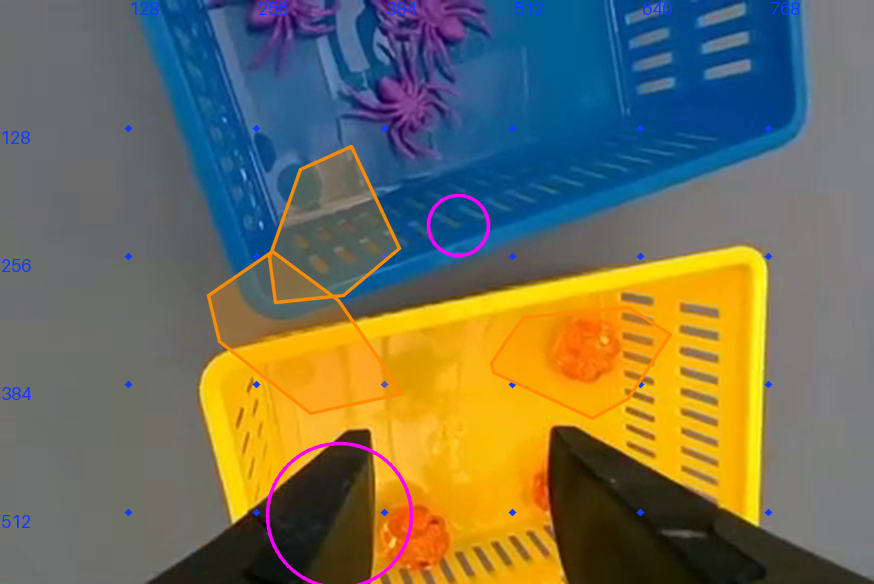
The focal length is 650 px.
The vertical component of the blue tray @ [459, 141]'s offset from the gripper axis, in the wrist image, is 4.8 centimeters up.
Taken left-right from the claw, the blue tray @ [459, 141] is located 1.0 centimeters right.
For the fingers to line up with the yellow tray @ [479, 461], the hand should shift 2.0 centimeters right.
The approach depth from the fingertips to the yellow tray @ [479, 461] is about 10.6 centimeters.
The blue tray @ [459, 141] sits 19.9 centimeters from the camera.
